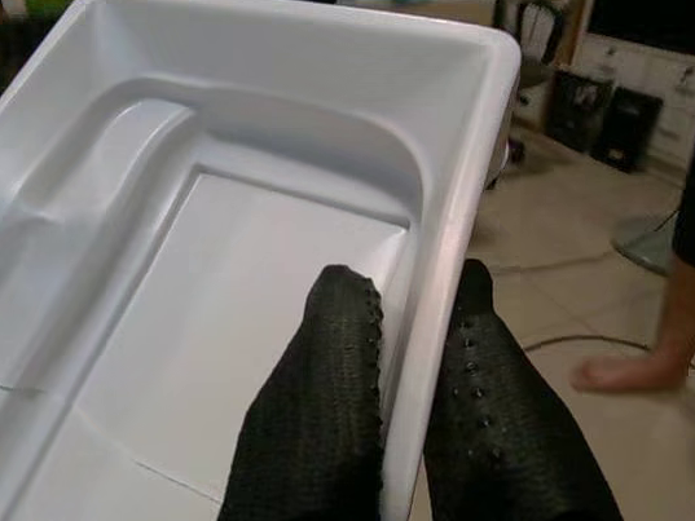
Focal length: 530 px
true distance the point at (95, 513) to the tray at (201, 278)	2.3 inches
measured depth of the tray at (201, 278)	5.4 inches
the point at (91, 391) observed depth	5.2 inches
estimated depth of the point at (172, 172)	5.6 inches
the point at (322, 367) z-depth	2.5 inches
